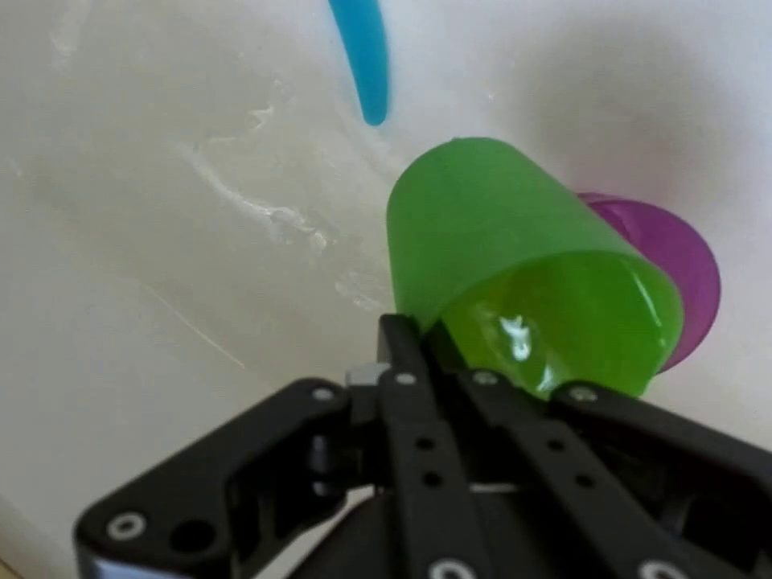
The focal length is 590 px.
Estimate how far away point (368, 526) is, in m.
0.088
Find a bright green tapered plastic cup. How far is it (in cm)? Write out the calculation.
Pixel: (555, 306)
Endpoints: (396, 184), (650, 378)
Size in pixels = √((650 - 396)² + (378 - 184)²) = 320 px
Actual size ≈ 10.0 cm
Distance = focal length · actual size / size in pixels = 590 · 10.0 / 320 = 18.4 cm
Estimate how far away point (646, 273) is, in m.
0.158
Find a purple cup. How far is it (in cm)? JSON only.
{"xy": [651, 227], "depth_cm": 22.1}
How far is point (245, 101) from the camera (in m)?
0.334
